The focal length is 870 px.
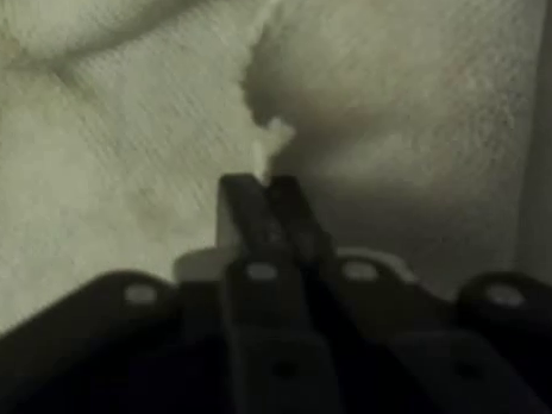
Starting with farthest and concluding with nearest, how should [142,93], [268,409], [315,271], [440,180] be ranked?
[142,93] > [440,180] > [315,271] > [268,409]

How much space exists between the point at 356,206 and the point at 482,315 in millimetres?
55

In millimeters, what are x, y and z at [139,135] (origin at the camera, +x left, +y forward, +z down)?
(32, 204, -17)

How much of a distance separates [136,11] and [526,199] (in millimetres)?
91

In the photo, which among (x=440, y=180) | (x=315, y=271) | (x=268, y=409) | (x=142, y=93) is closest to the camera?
(x=268, y=409)

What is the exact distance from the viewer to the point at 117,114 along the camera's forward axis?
0.666 feet

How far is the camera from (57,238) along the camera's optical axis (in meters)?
0.21

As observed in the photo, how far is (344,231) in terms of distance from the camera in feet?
0.59

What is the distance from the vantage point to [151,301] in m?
0.12

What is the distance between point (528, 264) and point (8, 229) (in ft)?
0.39

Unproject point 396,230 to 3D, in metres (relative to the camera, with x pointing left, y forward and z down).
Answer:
(-0.022, 0.179, 0.004)

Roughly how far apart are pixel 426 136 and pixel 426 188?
1.0 cm

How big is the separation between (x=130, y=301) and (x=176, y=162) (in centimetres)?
9.0

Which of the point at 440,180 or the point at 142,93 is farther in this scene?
the point at 142,93

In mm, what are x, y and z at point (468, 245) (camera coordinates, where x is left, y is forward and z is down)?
(-36, 181, 7)

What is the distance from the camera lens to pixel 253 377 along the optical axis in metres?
0.10

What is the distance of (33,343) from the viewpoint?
0.11 m

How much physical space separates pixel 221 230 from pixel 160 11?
55mm

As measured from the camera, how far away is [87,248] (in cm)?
21.4

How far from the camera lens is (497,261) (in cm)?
18.4

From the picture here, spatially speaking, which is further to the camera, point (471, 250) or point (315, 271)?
point (471, 250)

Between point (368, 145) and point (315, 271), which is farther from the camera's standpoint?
point (368, 145)

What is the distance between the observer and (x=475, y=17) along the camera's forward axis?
0.532 feet
